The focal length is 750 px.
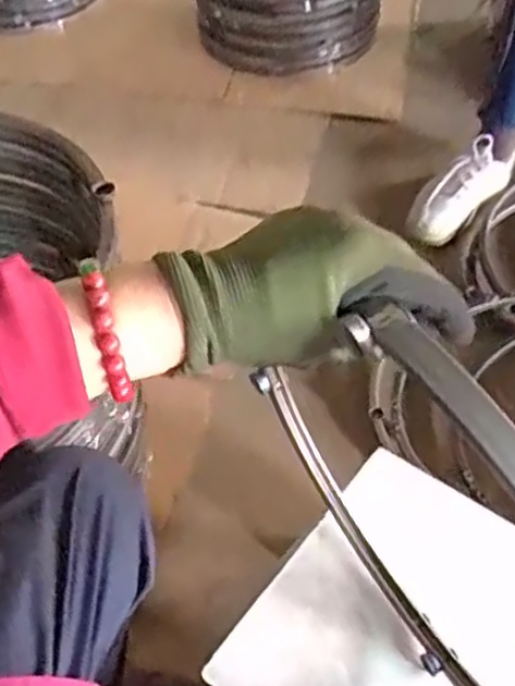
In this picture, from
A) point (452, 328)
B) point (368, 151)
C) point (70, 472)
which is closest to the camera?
point (452, 328)

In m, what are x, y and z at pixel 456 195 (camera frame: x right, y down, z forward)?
(0.333, -0.241, 1.330)

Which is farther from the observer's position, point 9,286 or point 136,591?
point 136,591

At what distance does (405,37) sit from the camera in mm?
1738

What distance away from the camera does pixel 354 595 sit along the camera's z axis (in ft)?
2.097

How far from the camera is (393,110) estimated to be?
5.292ft

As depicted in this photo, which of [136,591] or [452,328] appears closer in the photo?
[452,328]

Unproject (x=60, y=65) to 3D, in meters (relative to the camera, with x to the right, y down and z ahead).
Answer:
(-0.429, -0.587, 1.664)

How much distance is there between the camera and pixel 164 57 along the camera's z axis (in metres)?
1.647

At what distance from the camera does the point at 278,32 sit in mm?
1599

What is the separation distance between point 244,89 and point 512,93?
57.2 cm

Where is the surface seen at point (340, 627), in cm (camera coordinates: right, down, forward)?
(7.0, 24.4, 62.0)

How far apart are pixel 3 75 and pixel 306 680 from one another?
1495 mm

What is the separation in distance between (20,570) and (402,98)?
138.4 centimetres

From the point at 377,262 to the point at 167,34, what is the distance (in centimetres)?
146.4

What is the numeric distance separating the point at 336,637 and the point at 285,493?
624 mm

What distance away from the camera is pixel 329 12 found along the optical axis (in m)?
1.600

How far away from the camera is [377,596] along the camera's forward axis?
0.637 metres

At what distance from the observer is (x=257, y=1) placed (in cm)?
158.7

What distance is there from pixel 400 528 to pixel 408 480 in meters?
0.051

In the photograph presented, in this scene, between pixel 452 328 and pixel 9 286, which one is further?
pixel 452 328

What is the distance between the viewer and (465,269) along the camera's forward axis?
130.9 cm

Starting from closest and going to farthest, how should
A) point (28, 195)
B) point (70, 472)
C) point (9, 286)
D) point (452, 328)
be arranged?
point (9, 286), point (452, 328), point (70, 472), point (28, 195)
